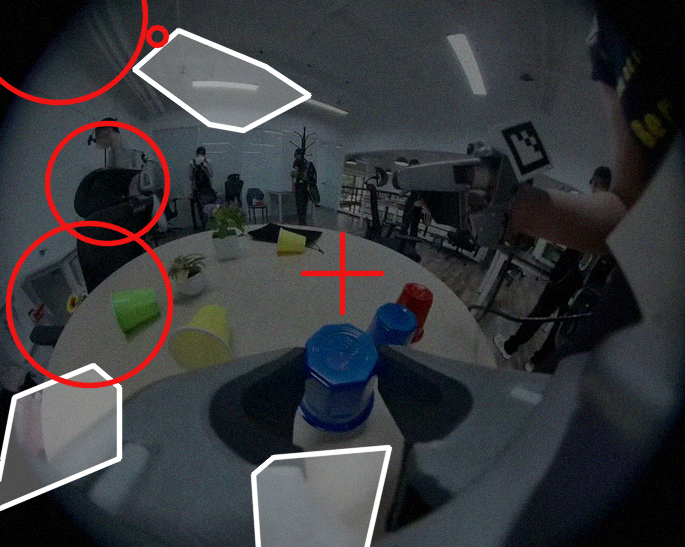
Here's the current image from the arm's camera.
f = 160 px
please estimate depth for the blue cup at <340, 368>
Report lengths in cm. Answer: 8.5 centimeters
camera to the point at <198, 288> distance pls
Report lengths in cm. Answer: 24.6 centimeters
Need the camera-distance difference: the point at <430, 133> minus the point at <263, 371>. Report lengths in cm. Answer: 271.9 centimeters
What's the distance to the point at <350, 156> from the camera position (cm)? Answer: 469.1 centimeters
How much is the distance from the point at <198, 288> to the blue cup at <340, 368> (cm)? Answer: 31.5 centimeters
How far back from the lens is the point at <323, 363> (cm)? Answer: 8.6 centimeters
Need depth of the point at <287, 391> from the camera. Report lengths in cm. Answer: 6.9 centimeters
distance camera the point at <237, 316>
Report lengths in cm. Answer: 23.4 centimeters
